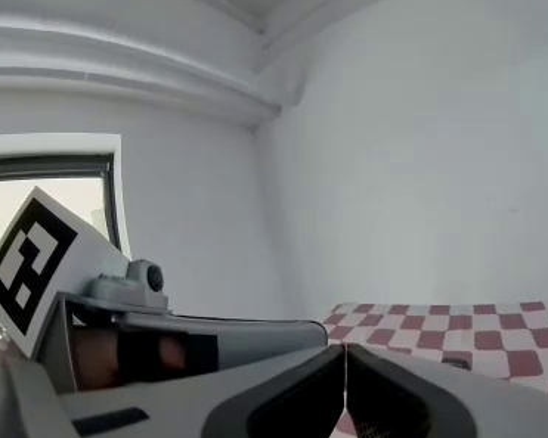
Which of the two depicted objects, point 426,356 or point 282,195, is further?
point 282,195

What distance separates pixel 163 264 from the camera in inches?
50.74

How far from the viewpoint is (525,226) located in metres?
0.618

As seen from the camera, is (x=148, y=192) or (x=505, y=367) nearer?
(x=505, y=367)

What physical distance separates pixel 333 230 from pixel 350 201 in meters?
0.240

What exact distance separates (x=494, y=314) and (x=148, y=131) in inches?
72.74

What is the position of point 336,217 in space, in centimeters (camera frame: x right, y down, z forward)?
(39.9, -1.2, 141.8)

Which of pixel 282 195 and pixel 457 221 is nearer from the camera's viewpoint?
pixel 457 221

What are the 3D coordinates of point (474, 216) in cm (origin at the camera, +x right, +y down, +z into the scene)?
(97.2, -3.0, 80.6)

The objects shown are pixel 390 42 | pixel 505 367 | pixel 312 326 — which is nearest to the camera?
pixel 312 326

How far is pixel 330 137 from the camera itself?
1.404 meters

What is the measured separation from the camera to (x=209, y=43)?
1.624 metres

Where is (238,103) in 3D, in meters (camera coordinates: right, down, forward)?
(-0.276, -0.798, 1.535)

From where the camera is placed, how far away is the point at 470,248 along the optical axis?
32.52 inches

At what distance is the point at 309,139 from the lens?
152.8cm

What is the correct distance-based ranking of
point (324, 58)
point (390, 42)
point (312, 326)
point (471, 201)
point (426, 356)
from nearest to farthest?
point (312, 326), point (426, 356), point (471, 201), point (390, 42), point (324, 58)

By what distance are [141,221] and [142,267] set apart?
129.6 cm

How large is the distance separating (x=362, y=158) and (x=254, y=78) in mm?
906

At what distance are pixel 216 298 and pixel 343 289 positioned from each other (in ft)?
2.783

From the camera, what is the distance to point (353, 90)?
1251mm

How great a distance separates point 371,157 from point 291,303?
1.308m

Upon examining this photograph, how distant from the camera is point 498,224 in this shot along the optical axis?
2.360ft

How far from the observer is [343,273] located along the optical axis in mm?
1408
